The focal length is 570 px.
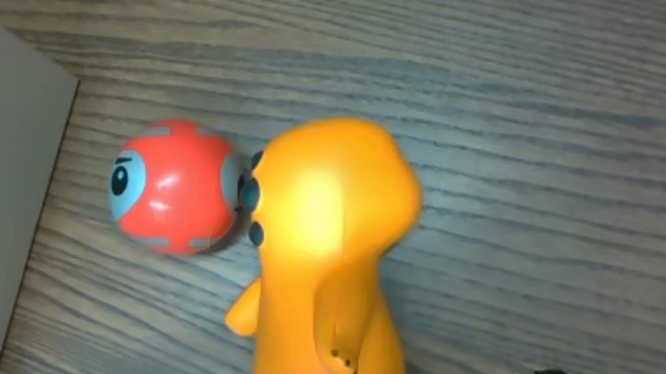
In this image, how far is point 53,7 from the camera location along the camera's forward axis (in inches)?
11.39

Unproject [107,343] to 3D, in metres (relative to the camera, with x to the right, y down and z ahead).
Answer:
(-0.110, 0.077, 0.264)

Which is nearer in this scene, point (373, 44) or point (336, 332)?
point (336, 332)

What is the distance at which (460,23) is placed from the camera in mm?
282

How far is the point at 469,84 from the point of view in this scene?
27.8 centimetres

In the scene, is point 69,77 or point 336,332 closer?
point 336,332

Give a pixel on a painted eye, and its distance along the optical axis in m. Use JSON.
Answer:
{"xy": [123, 182], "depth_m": 0.220}

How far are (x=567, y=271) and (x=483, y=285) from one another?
36 millimetres

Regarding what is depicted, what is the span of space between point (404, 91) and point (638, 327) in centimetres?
14.3

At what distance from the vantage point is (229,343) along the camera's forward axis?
0.862 ft

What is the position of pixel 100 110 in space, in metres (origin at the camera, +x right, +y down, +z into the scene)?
(-0.120, -0.040, 0.280)

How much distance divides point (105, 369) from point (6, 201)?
0.308 ft

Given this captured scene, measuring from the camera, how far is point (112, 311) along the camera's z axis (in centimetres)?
26.6

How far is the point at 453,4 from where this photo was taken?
0.284 m

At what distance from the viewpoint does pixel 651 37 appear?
27.9 centimetres

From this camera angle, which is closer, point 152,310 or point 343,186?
point 343,186

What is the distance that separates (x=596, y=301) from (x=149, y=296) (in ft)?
0.663

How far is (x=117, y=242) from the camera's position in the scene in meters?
0.271
